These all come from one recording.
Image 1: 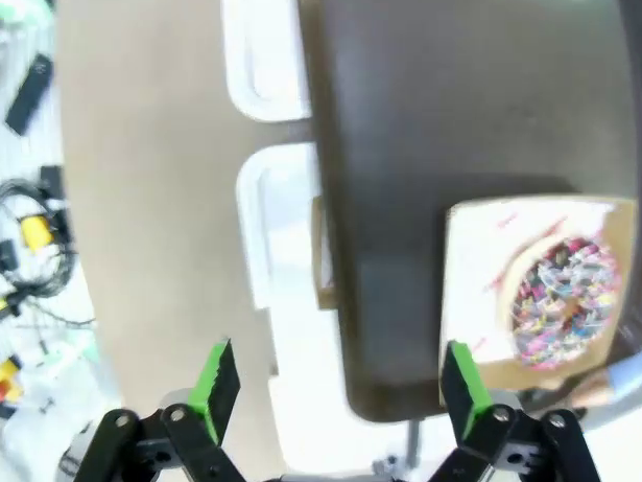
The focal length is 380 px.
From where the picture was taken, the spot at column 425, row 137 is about 23 cm away.
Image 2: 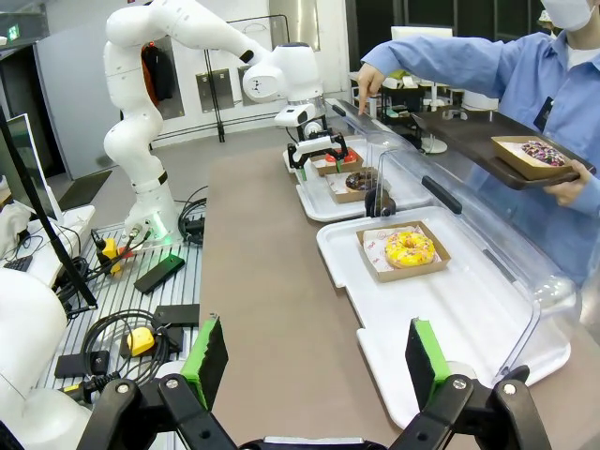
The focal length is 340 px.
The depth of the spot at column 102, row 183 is 335 cm.
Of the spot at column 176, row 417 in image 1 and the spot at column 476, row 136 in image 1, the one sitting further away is the spot at column 476, row 136 in image 1.
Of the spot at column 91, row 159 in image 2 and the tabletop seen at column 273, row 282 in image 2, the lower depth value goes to the tabletop seen at column 273, row 282 in image 2.
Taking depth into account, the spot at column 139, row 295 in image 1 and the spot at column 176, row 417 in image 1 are 41 cm apart.
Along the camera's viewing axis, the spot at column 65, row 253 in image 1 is 56 cm out.
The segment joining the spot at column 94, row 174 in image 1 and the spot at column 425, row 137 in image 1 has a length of 39 cm.
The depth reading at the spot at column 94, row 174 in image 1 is 40 cm.
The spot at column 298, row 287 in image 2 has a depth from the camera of 60 cm.
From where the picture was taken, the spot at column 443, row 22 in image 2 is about 365 cm away.
